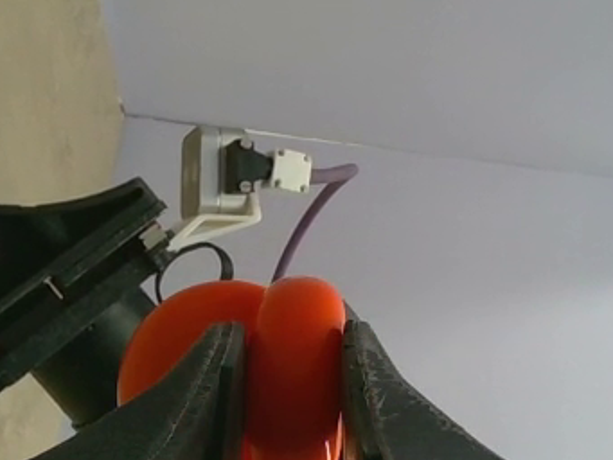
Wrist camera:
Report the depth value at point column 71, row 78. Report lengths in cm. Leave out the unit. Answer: 65.3
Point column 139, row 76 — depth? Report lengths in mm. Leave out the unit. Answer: 880
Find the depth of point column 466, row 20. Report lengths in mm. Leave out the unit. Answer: 747
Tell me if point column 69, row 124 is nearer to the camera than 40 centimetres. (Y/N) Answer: N
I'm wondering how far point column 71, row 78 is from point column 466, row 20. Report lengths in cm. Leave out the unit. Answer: 41.2
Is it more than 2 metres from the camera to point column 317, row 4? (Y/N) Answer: N
